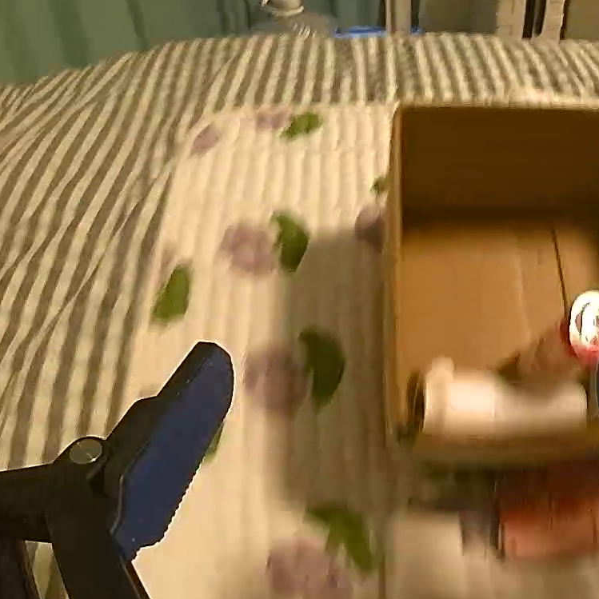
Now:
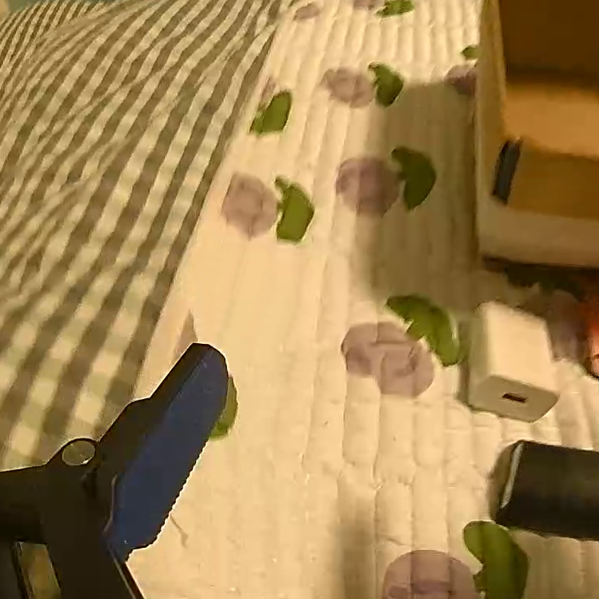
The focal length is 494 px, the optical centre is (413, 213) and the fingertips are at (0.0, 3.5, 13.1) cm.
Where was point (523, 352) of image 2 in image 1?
[437, 557]
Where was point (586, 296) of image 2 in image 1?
[500, 482]
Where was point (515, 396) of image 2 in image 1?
out of view
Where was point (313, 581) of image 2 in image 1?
out of view
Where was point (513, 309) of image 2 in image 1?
[426, 510]
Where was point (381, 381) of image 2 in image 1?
out of view
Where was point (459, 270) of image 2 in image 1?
[373, 468]
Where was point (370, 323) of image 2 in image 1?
[289, 547]
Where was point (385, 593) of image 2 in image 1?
out of view
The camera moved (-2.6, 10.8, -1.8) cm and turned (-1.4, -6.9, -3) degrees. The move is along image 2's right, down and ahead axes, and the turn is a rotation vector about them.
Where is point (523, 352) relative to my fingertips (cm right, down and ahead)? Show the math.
In image 1: (437, 557)
Lens distortion: too large to triangulate
Depth ≈ 22.1 cm
Right of the camera ≈ 5.2 cm
Down from the camera ≈ 6.5 cm
From the fingertips = (right, down, depth) − fingertips = (5.2, 6.5, 22.1) − (0.0, 3.5, 13.1) = (5.2, 3.0, 9.0) cm
If I closed now, would that point be between the fingertips? no
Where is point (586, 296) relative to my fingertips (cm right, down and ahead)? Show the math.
In image 1: (500, 482)
Lens distortion: too large to triangulate
Depth ≈ 26.7 cm
Right of the camera ≈ 9.9 cm
Down from the camera ≈ 4.7 cm
From the fingertips = (right, down, depth) − fingertips = (9.9, 4.7, 26.7) − (0.0, 3.5, 13.1) = (9.9, 1.2, 13.6) cm
If I closed now, would that point be between the fingertips? no
